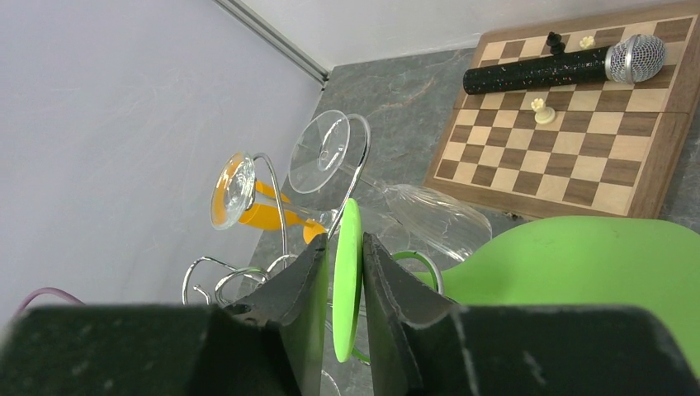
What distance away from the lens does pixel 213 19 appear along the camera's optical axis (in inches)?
31.14

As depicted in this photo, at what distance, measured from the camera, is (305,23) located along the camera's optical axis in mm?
798

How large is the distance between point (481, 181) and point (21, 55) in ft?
2.566

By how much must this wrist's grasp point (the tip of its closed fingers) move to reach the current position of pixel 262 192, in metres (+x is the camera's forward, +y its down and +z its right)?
(0.475, -0.029, -0.148)

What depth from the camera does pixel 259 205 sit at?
0.614 m

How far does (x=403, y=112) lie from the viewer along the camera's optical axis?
694 mm

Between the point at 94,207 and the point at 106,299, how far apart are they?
0.198 meters

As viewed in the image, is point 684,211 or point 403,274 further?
point 684,211

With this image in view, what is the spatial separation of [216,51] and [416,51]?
448mm

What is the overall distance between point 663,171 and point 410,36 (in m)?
0.484

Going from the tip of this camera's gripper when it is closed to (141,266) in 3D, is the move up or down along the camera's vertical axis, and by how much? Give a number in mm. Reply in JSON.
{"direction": "down", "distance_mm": 131}

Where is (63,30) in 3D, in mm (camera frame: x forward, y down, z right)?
(631, -303, -508)

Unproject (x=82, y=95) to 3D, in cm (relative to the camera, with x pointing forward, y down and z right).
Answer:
(66.3, -19.6, -49.8)

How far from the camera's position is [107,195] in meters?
0.716

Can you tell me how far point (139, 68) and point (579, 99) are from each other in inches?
30.56

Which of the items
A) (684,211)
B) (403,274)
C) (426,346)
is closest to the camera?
(426,346)

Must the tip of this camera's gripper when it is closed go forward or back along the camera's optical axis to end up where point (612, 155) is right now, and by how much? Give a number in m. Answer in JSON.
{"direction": "forward", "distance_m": 0.250}

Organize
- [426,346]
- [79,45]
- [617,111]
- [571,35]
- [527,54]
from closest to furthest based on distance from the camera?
[426,346] < [617,111] < [571,35] < [527,54] < [79,45]

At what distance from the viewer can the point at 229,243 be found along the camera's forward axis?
0.907 metres

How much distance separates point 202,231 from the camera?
85.5 centimetres

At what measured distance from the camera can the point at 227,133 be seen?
85.6 centimetres

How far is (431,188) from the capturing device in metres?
0.558

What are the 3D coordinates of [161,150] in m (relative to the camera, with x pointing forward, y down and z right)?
(0.767, -0.106, -0.405)

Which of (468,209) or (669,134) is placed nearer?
(669,134)

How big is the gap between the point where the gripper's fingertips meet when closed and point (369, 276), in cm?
4.3

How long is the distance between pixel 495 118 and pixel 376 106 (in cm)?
29.3
